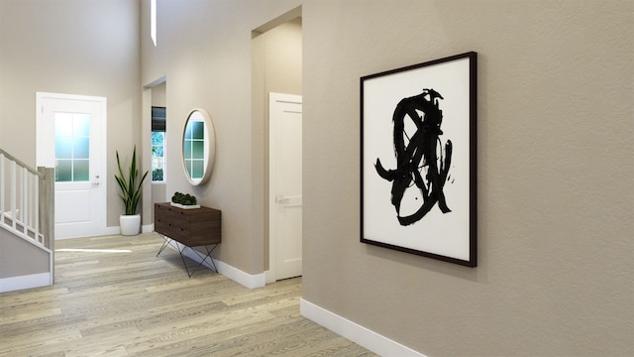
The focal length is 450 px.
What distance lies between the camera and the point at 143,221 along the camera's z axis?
277 inches

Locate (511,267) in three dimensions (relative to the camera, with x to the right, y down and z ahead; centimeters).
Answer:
(87, 40, 201)

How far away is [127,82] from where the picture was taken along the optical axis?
6918 mm

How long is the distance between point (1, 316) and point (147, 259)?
1943mm

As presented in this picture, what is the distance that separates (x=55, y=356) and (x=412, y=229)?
221 cm

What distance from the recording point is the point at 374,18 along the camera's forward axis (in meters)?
2.69

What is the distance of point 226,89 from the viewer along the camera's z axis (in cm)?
439

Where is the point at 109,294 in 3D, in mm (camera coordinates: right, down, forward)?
(-1776, 988, 3863)

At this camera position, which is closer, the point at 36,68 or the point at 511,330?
the point at 511,330

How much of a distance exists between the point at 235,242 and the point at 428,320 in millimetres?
2341

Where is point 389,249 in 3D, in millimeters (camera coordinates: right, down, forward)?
(420, 409, 2605)

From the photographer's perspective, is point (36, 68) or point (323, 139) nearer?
point (323, 139)

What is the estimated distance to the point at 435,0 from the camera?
2332 mm

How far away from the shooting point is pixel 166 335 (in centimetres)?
297

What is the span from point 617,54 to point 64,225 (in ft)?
22.4

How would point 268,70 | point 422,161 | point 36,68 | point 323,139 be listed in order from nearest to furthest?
1. point 422,161
2. point 323,139
3. point 268,70
4. point 36,68

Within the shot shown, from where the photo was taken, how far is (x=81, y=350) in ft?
8.98

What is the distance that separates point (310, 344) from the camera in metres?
2.85

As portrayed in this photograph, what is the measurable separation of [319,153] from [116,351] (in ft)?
5.86

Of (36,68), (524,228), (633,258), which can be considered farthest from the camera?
(36,68)

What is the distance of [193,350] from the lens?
2742 mm

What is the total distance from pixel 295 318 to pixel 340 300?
48cm

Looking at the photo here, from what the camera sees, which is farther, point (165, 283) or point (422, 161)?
point (165, 283)
